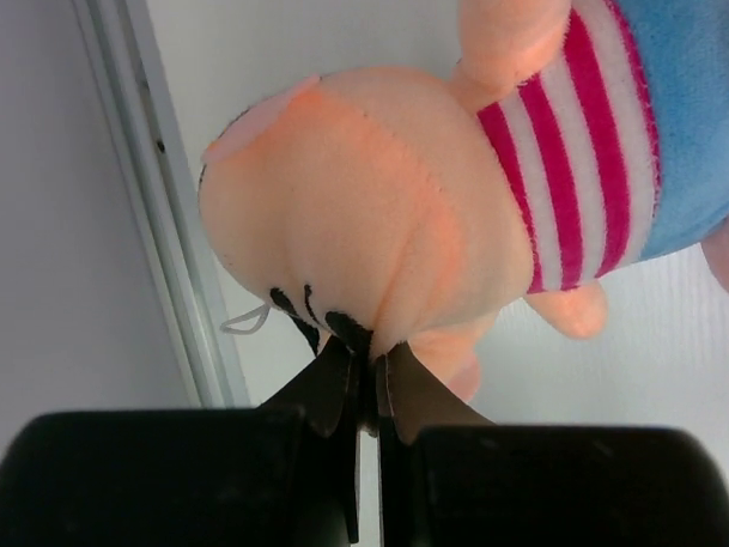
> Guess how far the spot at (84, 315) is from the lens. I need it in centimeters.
31.2
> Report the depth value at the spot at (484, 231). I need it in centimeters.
11.3
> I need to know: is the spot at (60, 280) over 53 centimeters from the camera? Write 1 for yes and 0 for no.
0
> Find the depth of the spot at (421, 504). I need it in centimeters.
3.4
